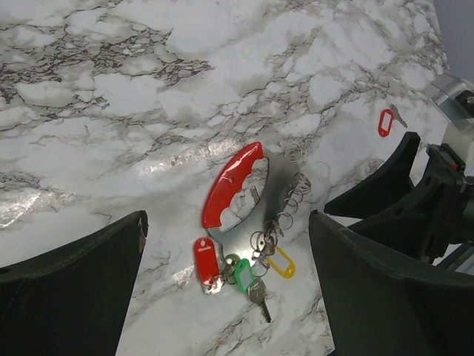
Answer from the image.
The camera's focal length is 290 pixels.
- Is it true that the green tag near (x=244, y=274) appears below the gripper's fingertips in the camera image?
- yes
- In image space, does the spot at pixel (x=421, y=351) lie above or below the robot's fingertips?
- below
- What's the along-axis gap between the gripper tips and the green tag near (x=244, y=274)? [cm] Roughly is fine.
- approximately 4 centimeters
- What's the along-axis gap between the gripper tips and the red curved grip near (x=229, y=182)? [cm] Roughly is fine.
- approximately 12 centimeters
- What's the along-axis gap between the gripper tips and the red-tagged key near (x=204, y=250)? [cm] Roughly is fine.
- approximately 6 centimeters
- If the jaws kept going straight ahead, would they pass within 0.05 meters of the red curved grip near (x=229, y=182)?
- no
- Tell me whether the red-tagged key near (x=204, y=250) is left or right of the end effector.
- left
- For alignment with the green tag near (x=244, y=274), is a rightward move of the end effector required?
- yes
